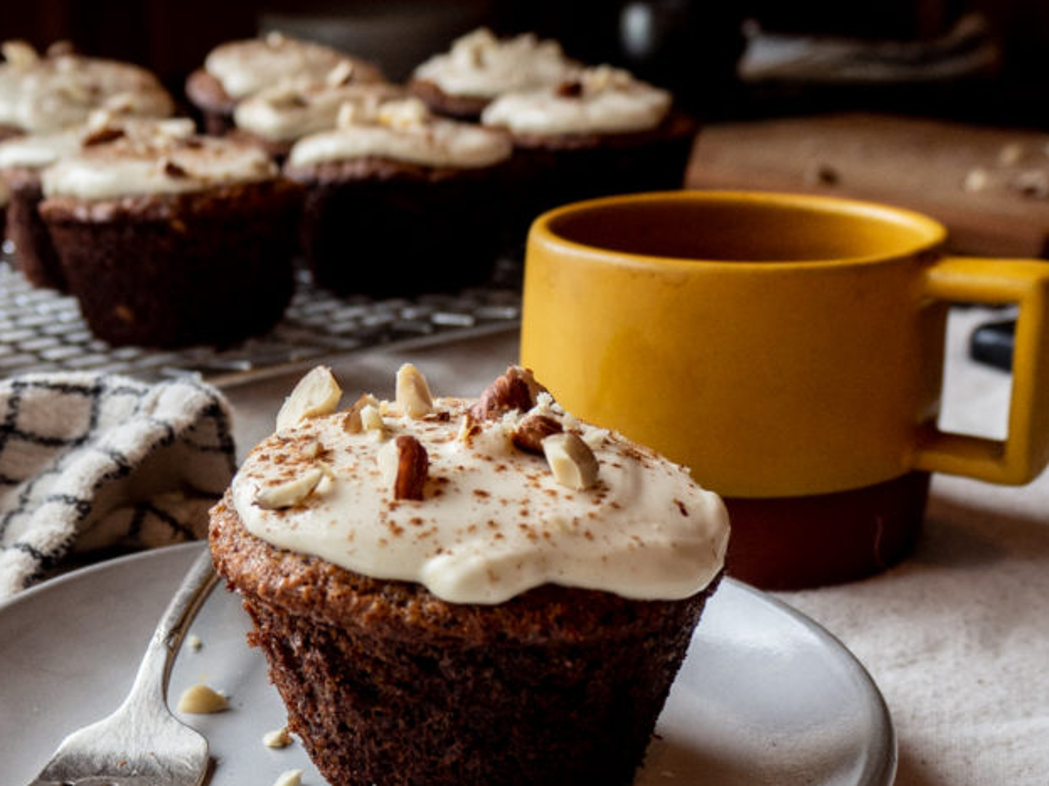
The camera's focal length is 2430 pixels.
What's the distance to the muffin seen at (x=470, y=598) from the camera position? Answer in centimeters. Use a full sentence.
The muffin seen at (x=470, y=598) appears at a camera distance of 36.7 centimeters.
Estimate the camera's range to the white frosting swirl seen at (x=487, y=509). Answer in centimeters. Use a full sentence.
The camera is separated from the white frosting swirl seen at (x=487, y=509) by 37.8 centimeters.
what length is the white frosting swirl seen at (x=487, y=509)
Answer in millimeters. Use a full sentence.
At full length, the white frosting swirl seen at (x=487, y=509) measures close to 77 millimeters.
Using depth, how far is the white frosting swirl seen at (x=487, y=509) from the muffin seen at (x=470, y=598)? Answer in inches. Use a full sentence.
Measured point to point, the white frosting swirl seen at (x=487, y=509) and the muffin seen at (x=470, y=598) are 0.7 inches apart.
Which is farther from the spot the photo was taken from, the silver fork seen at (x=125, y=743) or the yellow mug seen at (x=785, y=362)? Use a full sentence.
In this photo, of the silver fork seen at (x=125, y=743) and the yellow mug seen at (x=785, y=362), the more distant one is the yellow mug.
